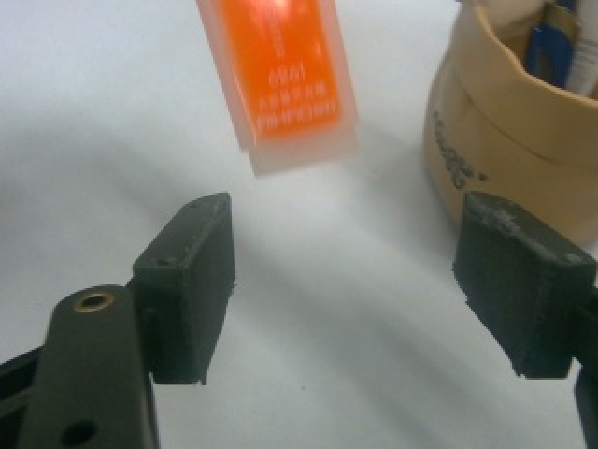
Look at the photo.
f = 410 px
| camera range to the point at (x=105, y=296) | 7 centimetres |
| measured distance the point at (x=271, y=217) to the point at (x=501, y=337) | 11 centimetres |
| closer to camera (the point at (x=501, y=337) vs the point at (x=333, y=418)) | the point at (x=501, y=337) |
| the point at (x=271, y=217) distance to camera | 17 centimetres |
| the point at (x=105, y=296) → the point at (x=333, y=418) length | 9 centimetres |
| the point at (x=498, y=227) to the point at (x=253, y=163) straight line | 13 centimetres |
